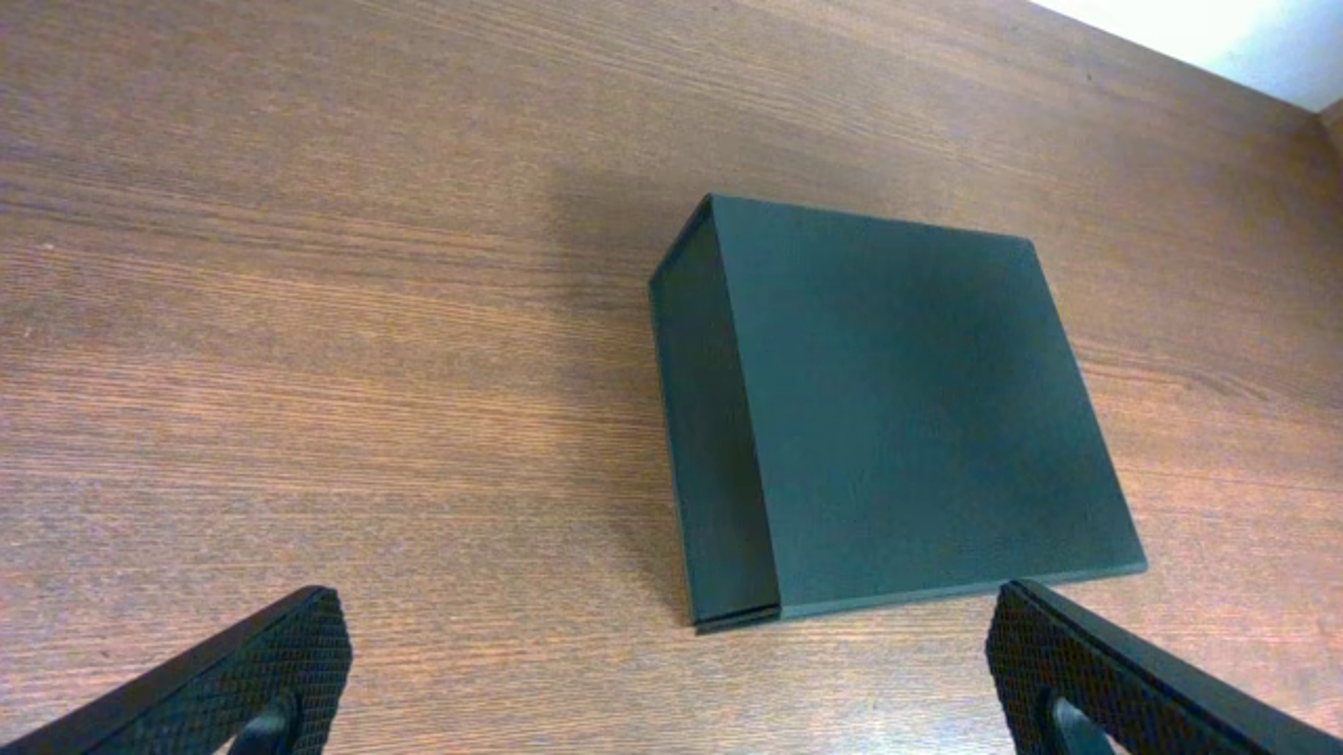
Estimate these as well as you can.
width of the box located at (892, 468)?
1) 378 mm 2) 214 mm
2
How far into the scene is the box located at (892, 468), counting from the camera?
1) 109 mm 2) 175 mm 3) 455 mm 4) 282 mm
4
